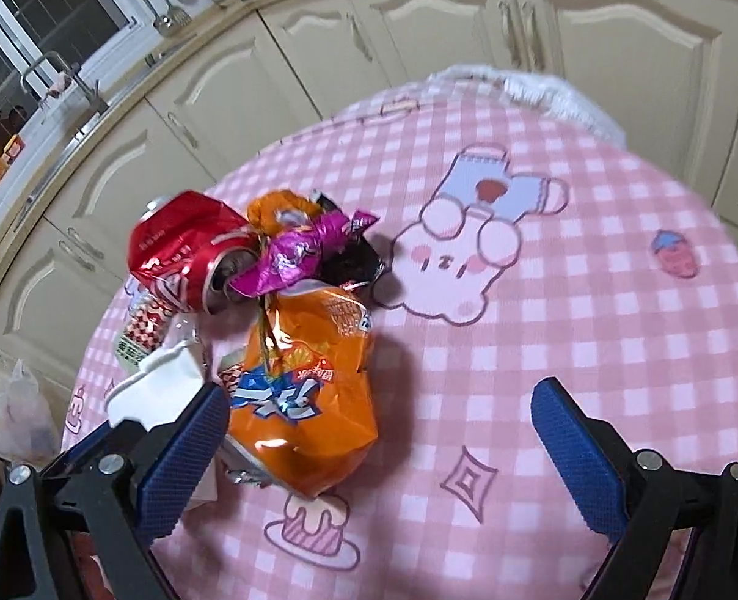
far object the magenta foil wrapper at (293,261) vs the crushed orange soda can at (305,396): magenta foil wrapper
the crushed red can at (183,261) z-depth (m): 0.22
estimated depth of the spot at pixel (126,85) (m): 1.08
